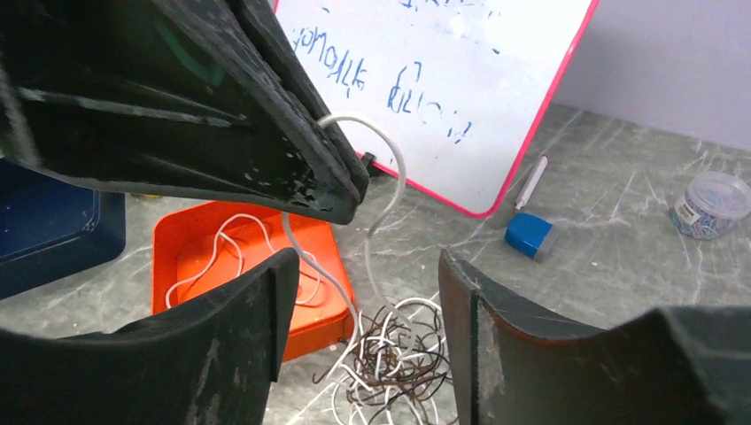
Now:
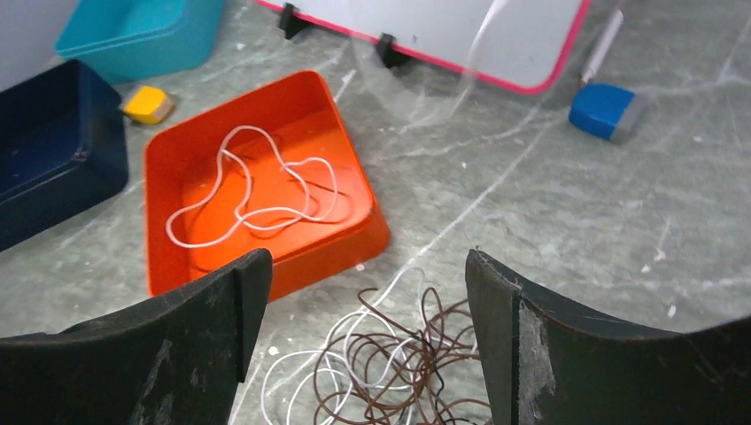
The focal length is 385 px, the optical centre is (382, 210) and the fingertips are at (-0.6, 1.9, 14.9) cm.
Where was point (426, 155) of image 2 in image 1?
[393, 255]
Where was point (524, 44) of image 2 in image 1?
[476, 172]
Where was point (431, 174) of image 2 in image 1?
[396, 272]
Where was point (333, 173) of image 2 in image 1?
[316, 262]
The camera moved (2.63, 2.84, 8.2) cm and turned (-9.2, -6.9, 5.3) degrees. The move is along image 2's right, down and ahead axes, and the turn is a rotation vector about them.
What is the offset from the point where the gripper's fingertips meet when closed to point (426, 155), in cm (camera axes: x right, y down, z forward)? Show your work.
Same point in image 1: (393, 255)
Lens distortion: small
Corrected for the turn = (393, 255) rotated by (9.2, 6.9, -5.3) degrees = (441, 190)
Parallax in y = 190 − 155 = 35 px
Pixels from centre = 190 − 210 = -20 px
Depth = (focal length × move down − pixels from centre × move ahead) ÷ parallax = (385 × 2.84 − (-20) × 8.2) ÷ 35 = (1093.4 − (-164)) ÷ 35 = 1257.4 ÷ 35 = 35.9 cm
Right of the camera = (x − centre x) × depth ÷ focal length = (426 − 382) × 35.9 ÷ 385 = 4.1 cm
Down from the camera = (y − centre y) × depth ÷ focal length = (155 − 210) × 35.9 ÷ 385 = -5.1 cm
From the fingertips = (right, down, depth) − fingertips = (4.1, -5.1, 35.9) − (-0.6, 1.9, 14.9) = (4.7, -7.0, 21.0) cm
If I closed now, would that point be between the fingertips? no
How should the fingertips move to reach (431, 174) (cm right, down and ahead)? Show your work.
Same point in image 1: (396, 272)
Lens distortion: small
Corrected for the turn = (396, 272) rotated by (9.2, 6.9, -5.3) degrees = (445, 206)
Parallax in y = 206 − 174 = 32 px
Pixels from centre = 206 − 210 = -4 px
Depth = (focal length × move down − pixels from centre × move ahead) ÷ parallax = (385 × 2.84 − (-4) × 8.2) ÷ 32 = (1093.4 − (-32.8)) ÷ 32 = 1126.2 ÷ 32 = 35.2 cm
Right of the camera = (x − centre x) × depth ÷ focal length = (431 − 382) × 35.2 ÷ 385 = 4.5 cm
Down from the camera = (y − centre y) × depth ÷ focal length = (174 − 210) × 35.2 ÷ 385 = -3.3 cm
From the fingertips = (right, down, depth) − fingertips = (4.5, -3.3, 35.2) − (-0.6, 1.9, 14.9) = (5.1, -5.2, 20.3) cm
If I closed now, would that point be between the fingertips? no
